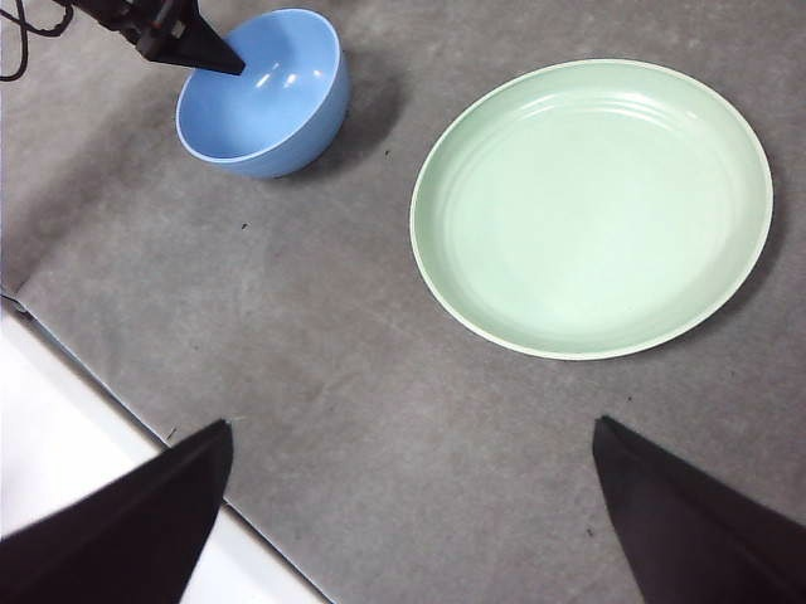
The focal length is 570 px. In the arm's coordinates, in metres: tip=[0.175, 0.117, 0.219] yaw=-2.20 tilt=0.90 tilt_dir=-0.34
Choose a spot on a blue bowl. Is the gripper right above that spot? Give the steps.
Blue bowl: pixel (261, 122)
Where the gripper would land: (542, 530)
Offset right in the image: about -0.187 m
Offset up in the image: about 0.307 m
Image right, in the arm's axes = (cos(yaw), sin(yaw)) = (cos(-2.20), sin(-2.20)) = (-0.589, -0.808)
Image up, in the arm's axes = (-sin(yaw), cos(yaw)) = (0.808, -0.589)
Move = offset right * image right + offset up * image up = -0.187 * (-0.589, -0.808) + 0.307 * (0.808, -0.589) = (0.358, -0.030) m
New position = tip + move = (0.175, 0.117) + (0.358, -0.030) = (0.533, 0.087) m
Distance to move = sqrt(0.358^2 + (-0.030)^2) = 0.359 m
Lined up (within 0.02 m)? 0.359 >= 0.02, so no
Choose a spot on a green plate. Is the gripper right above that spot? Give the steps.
Green plate: pixel (592, 206)
Where the gripper would land: (542, 530)
Offset right in the image: about 0.050 m
Offset up in the image: about 0.181 m
Image right, in the arm's axes = (cos(yaw), sin(yaw)) = (cos(-2.20), sin(-2.20)) = (-0.589, -0.808)
Image up, in the arm's axes = (-sin(yaw), cos(yaw)) = (0.808, -0.589)
Move = offset right * image right + offset up * image up = 0.050 * (-0.589, -0.808) + 0.181 * (0.808, -0.589) = (0.117, -0.147) m
New position = tip + move = (0.175, 0.117) + (0.117, -0.147) = (0.292, -0.030) m
Distance to move = sqrt(0.117^2 + (-0.147)^2) = 0.188 m
Lined up (within 0.02 m)? 0.188 >= 0.02, so no
